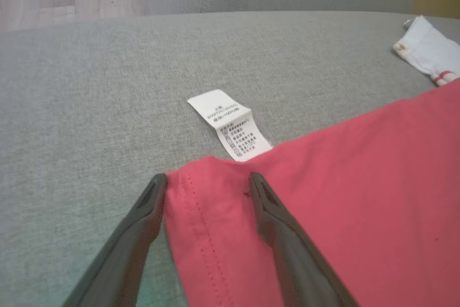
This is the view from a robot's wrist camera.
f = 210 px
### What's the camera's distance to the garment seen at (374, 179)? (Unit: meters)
0.124 m

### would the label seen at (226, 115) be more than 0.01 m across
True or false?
true

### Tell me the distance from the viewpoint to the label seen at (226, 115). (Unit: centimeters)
13.6 cm

